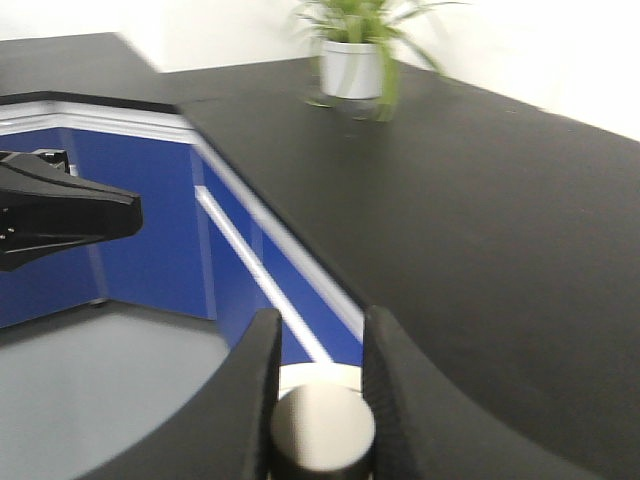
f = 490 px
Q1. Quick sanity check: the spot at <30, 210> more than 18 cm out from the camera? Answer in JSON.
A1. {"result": true}

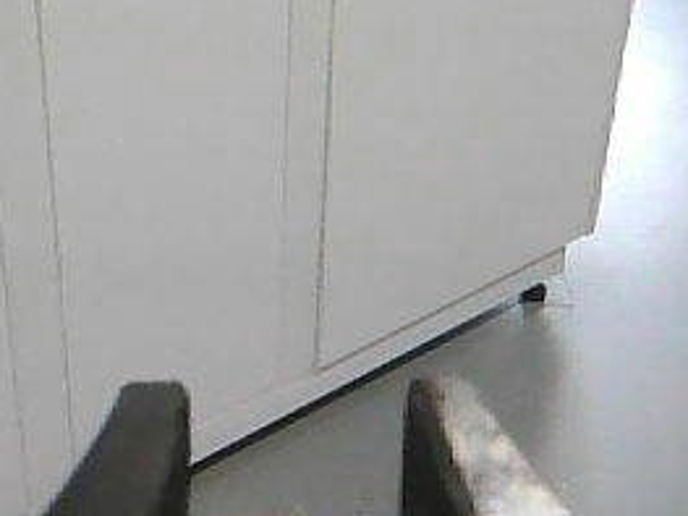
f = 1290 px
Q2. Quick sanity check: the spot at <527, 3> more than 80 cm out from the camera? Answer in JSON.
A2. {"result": true}

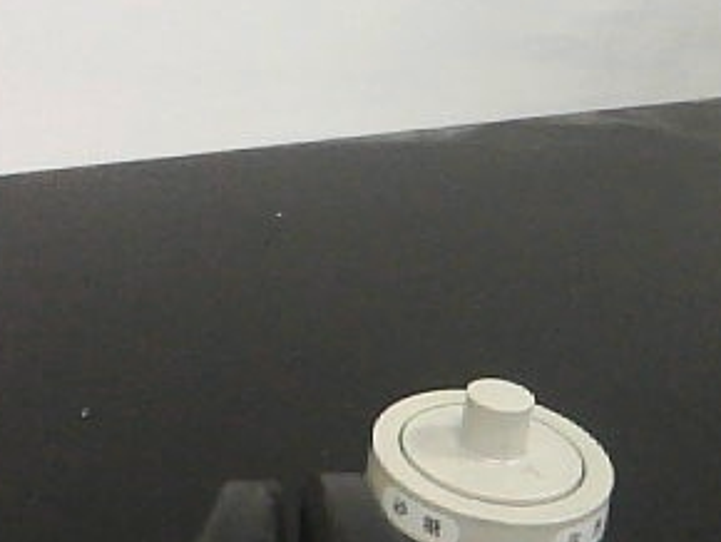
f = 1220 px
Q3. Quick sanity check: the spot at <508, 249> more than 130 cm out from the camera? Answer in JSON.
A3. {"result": false}

